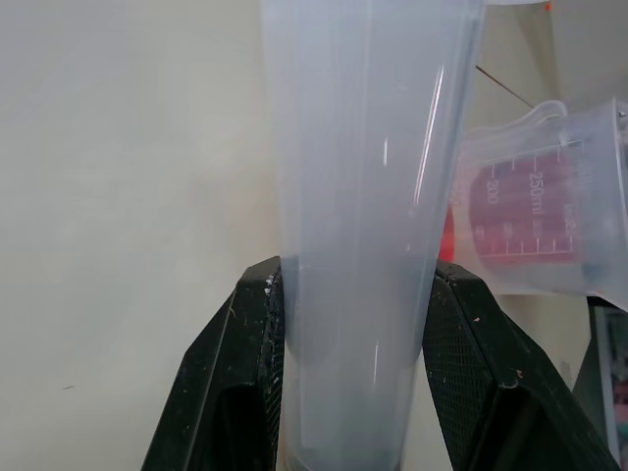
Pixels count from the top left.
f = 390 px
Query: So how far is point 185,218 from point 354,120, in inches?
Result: 2.2 inches
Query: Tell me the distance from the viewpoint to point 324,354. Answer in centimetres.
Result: 8.6 centimetres
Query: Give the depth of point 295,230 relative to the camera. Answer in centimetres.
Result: 8.0 centimetres
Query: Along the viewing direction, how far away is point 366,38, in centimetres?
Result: 6.7 centimetres
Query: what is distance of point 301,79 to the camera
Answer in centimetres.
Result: 7.2 centimetres
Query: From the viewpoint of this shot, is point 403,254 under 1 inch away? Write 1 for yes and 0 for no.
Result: 0
